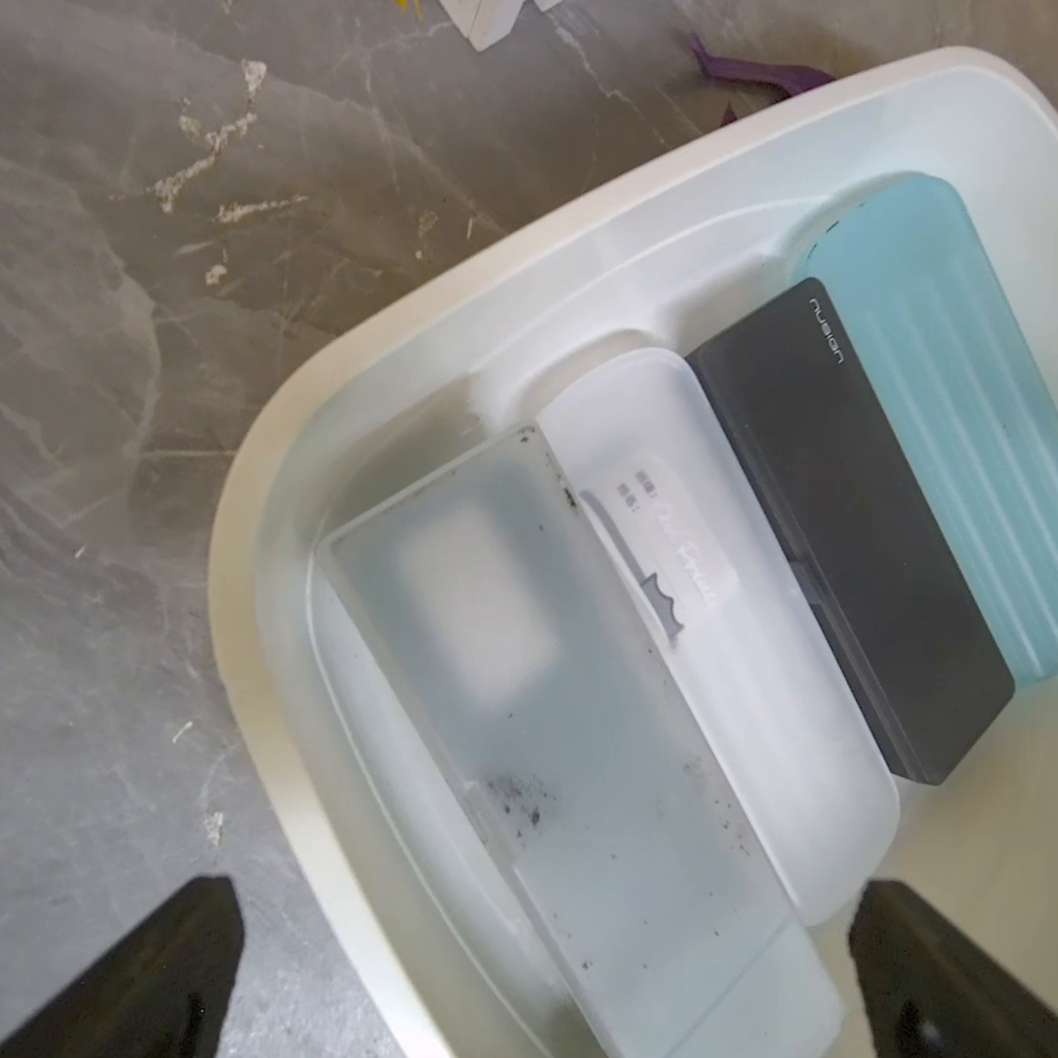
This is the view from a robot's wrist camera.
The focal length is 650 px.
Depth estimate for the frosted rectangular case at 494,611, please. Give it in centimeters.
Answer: About 18 cm.
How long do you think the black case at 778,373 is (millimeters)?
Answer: Best guess, 197 mm.
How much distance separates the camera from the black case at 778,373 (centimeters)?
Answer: 26 cm or so.
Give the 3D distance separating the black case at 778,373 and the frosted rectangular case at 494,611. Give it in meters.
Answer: 0.16 m
